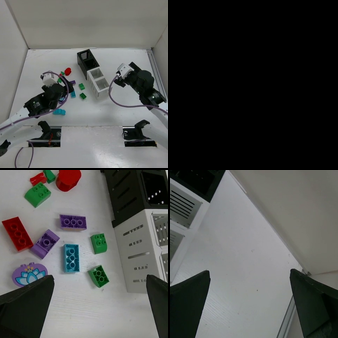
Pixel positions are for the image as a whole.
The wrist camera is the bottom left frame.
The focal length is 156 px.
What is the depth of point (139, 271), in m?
0.38
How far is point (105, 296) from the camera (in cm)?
40.2
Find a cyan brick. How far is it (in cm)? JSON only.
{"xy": [71, 258], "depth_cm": 35.9}
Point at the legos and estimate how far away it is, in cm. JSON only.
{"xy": [73, 222], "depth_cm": 37.1}
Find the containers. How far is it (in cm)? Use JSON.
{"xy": [136, 255], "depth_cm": 38.4}
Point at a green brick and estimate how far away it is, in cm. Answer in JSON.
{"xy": [98, 276], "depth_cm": 38.2}
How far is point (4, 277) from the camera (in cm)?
30.1
